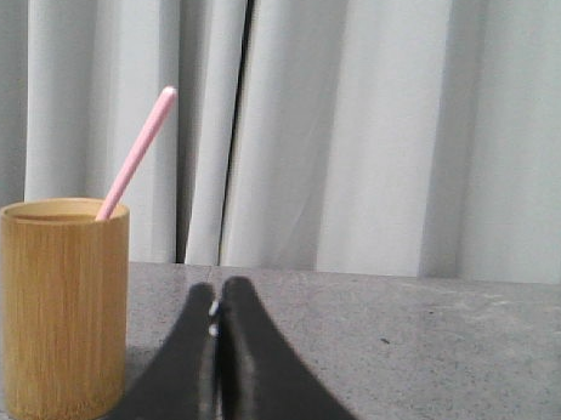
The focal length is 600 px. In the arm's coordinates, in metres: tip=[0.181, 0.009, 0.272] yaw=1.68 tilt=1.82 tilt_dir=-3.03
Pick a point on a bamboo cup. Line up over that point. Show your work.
Bamboo cup: at (61, 257)
Going straight down, the gripper lands: below the picture
Gap right in the picture ≈ -0.103 m
Gap up in the picture ≈ 0.236 m
Picture right, in the arm's axes = (cos(yaw), sin(yaw)) = (cos(1.68), sin(1.68)) = (-0.109, 0.994)
Picture up, in the arm's axes = (-sin(yaw), cos(yaw)) = (-0.994, -0.109)
Move = gap right × picture right + gap up × picture up = -0.103 × (-0.109, 0.994) + 0.236 × (-0.994, -0.109) = (-0.223, -0.128) m
Goal = tip + move = (0.181, 0.009) + (-0.223, -0.128) = (-0.042, -0.119) m
Length of the move = √((-0.223)² + (-0.128)²) = 0.257 m
Lined up to begin with (within 0.02 m)? 0.257 ≥ 0.02, so no
